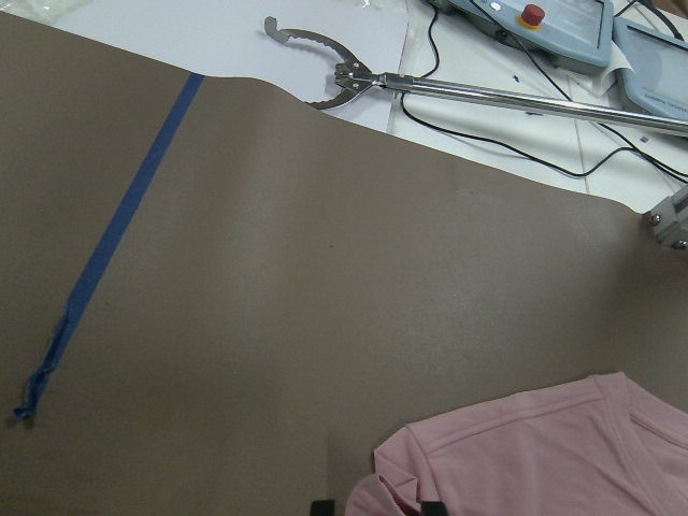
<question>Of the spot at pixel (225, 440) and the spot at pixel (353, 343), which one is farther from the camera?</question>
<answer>The spot at pixel (353, 343) is more distant.</answer>
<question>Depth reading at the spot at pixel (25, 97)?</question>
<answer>Around 31.1 centimetres.</answer>
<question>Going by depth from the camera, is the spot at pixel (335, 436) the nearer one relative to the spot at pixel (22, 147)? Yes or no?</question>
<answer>Yes.</answer>
